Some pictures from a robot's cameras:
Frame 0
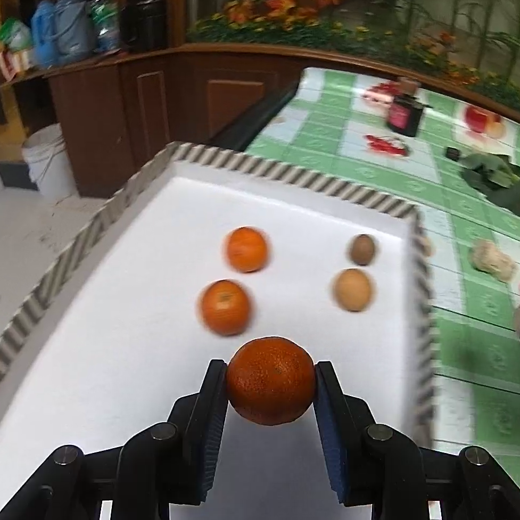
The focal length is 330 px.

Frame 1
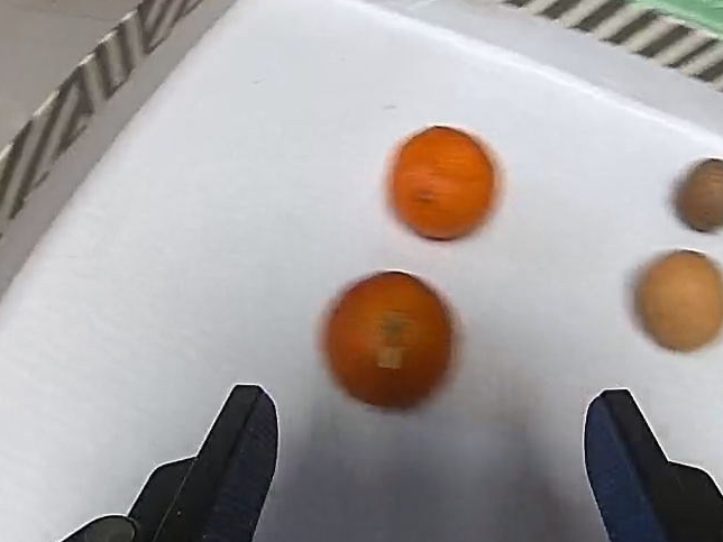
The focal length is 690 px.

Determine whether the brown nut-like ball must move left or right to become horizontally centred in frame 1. Left
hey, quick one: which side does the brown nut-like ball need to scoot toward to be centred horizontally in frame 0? Left
